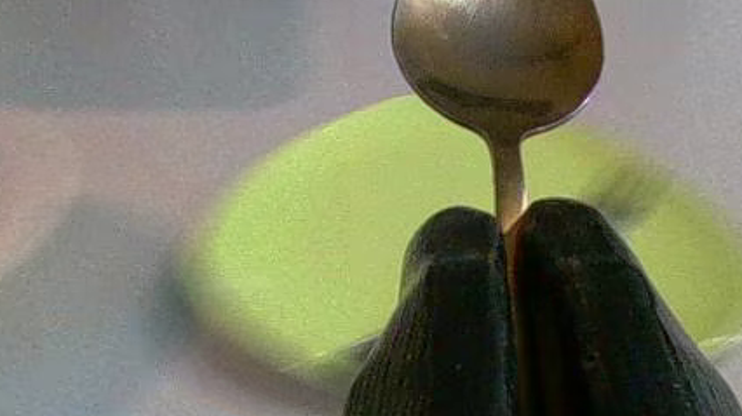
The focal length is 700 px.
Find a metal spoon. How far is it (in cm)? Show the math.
Location: (493, 16)
Edge pixels: (434, 107), (593, 6)
Apparent size = sqrt((593 - 434)^2 + (107 - 6)^2) = 188 px
Real size ≈ 3.5 cm
Distance from the camera = focal length * real size / apparent size = 700 * 3.5 / 188 = 13.0 cm
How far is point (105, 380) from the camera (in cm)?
23.6
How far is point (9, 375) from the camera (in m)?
0.23
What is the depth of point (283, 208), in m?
0.32
